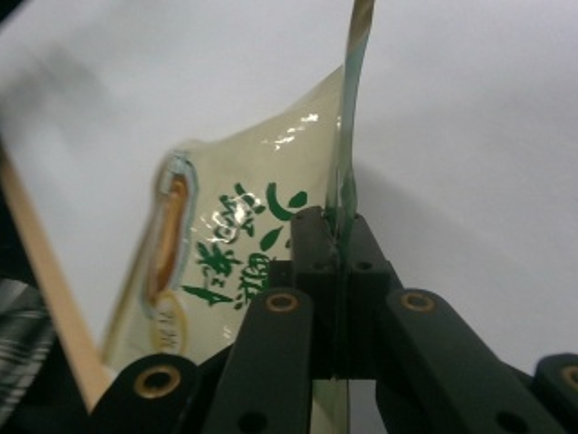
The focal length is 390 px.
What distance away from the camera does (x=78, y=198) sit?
9.83 inches

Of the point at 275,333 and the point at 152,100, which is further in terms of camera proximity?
the point at 152,100

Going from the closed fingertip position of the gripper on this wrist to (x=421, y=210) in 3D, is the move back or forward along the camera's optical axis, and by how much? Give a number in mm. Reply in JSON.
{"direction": "forward", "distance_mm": 42}

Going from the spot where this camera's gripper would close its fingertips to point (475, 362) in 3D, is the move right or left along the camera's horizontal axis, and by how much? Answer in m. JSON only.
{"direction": "right", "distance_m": 0.018}

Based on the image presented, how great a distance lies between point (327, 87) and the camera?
195 mm

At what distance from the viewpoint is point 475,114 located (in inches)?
6.24

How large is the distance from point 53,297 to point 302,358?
219 mm

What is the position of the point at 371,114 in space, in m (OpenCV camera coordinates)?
(0.038, -0.047, 0.180)

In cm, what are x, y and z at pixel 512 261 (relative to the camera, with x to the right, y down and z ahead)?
(7.7, 1.5, 13.4)

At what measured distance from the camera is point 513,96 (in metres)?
0.154

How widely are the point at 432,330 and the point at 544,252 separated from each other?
3.60 inches

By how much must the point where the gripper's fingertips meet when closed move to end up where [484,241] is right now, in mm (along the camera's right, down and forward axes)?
(61, 2, 27)

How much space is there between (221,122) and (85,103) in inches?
5.21

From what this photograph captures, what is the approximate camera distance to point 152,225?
0.201 meters

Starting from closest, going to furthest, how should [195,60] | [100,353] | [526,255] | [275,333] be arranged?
[275,333]
[526,255]
[100,353]
[195,60]

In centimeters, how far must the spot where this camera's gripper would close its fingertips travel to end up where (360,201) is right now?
6.0

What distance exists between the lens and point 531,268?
130 millimetres

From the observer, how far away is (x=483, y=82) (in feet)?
0.531

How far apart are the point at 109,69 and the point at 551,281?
30.2 centimetres

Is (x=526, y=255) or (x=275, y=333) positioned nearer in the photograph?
(x=275, y=333)

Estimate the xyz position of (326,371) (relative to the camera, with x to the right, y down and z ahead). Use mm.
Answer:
(8, 32, 81)

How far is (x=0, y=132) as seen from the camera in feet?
1.059

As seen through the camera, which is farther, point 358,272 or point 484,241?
point 484,241

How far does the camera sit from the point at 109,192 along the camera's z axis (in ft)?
0.783

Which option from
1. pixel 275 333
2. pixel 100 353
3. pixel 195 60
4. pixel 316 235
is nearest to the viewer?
pixel 275 333

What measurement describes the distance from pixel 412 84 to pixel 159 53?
0.181 m

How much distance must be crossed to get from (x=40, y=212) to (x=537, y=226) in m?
0.281
